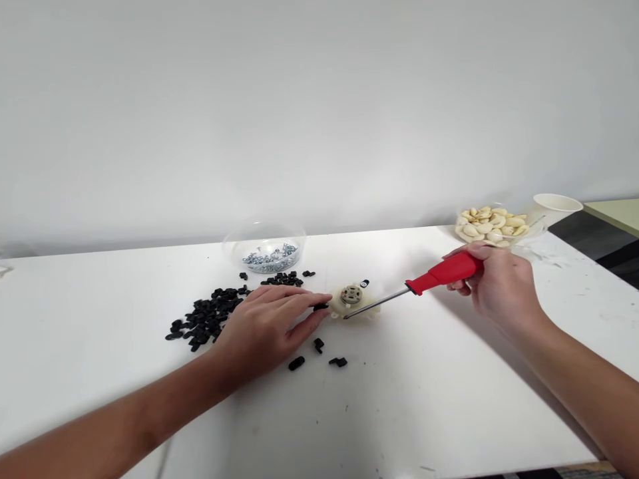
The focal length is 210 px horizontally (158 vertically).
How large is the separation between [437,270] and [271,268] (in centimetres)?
25.0

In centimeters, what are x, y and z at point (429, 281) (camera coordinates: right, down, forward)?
(13.1, 6.7, 24.7)

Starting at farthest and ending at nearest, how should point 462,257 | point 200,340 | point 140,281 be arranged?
point 140,281
point 200,340
point 462,257

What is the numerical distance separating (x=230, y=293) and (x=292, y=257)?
0.122 meters

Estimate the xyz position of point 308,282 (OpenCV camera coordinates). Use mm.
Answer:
(-17, 94, 348)

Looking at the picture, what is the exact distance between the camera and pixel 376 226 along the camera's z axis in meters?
0.515

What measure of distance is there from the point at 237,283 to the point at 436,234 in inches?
15.55

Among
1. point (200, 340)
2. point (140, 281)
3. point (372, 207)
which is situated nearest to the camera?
point (200, 340)

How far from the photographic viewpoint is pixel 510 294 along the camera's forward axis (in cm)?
20.7

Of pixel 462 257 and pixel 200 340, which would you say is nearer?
pixel 462 257

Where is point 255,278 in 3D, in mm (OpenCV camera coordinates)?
(-109, 87, 358)

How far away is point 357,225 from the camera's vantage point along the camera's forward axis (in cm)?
50.5

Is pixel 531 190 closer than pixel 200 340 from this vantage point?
No

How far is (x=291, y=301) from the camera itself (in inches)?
9.30

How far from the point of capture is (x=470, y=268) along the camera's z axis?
236mm

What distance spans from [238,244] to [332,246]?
0.621ft

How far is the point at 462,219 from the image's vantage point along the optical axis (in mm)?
392

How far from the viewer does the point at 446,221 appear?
0.544 m

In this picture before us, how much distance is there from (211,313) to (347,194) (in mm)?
376

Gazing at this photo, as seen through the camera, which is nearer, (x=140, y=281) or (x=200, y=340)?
(x=200, y=340)

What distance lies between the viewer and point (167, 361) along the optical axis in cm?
26.0

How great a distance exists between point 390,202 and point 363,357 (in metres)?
0.392

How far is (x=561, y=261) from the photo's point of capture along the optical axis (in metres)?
0.359
